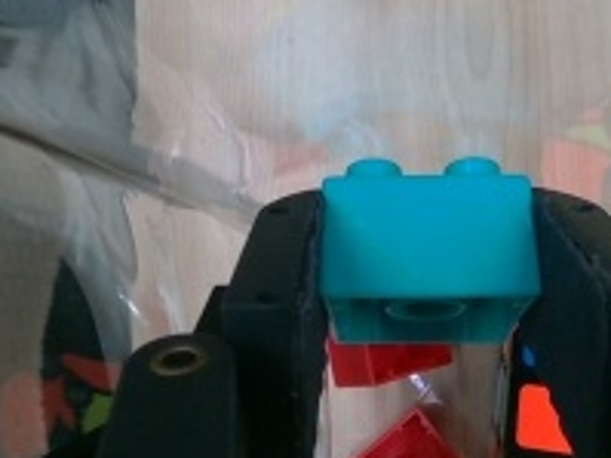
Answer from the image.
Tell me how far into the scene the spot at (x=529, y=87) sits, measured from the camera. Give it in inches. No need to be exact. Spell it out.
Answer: Nine inches.
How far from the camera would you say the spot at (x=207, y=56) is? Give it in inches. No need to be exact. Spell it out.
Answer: Ten inches.
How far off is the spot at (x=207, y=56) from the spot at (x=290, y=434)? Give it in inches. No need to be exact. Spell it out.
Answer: Eight inches.
